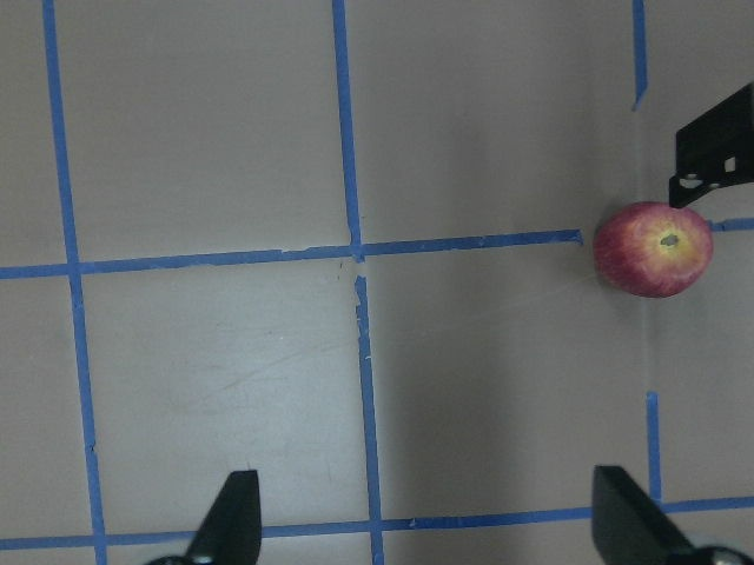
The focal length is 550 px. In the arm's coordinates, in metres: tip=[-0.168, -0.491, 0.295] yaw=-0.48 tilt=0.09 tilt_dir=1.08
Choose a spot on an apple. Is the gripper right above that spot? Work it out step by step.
Apple: at (653, 250)
Where the gripper would land: (398, 346)
Gap right in the image ≈ 0.182 m
Gap up in the image ≈ 0.073 m
Image right, in the arm's axes = (cos(yaw), sin(yaw)) = (cos(-0.48), sin(-0.48)) = (0.887, -0.462)
Image up, in the arm's axes = (-sin(yaw), cos(yaw)) = (0.462, 0.887)
Move = gap right * image right + gap up * image up = 0.182 * (0.887, -0.462) + 0.073 * (0.462, 0.887) = (0.195, -0.019) m
Goal = tip + move = (-0.168, -0.491) + (0.195, -0.019) = (0.027, -0.510) m
Distance to move = sqrt(0.195^2 + (-0.019)^2) = 0.196 m
Lined up (within 0.02 m)? 0.196 >= 0.02, so no
